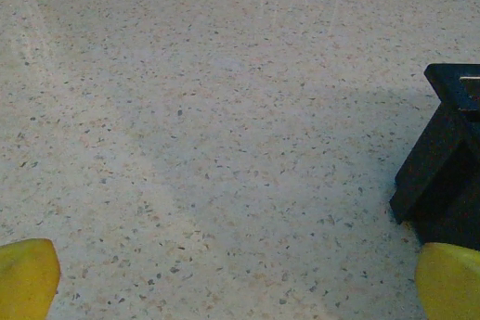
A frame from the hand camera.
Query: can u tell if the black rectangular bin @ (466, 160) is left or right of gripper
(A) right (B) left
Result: A
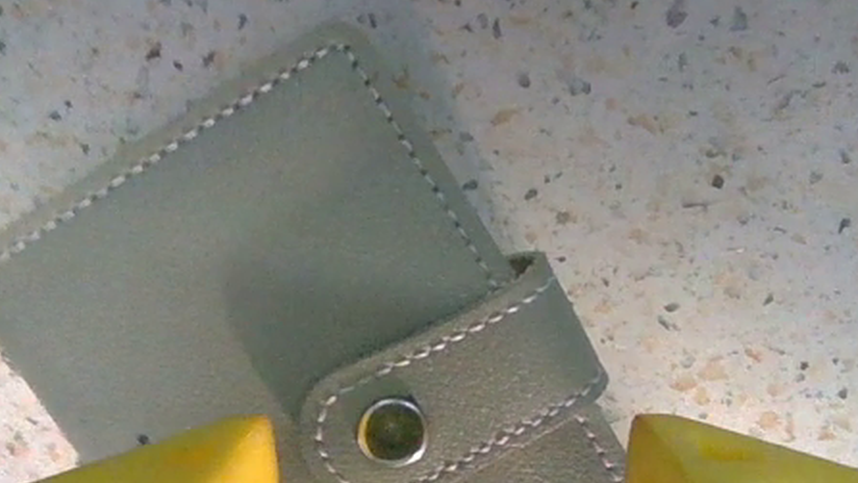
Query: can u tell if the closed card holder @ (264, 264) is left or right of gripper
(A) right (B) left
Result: B
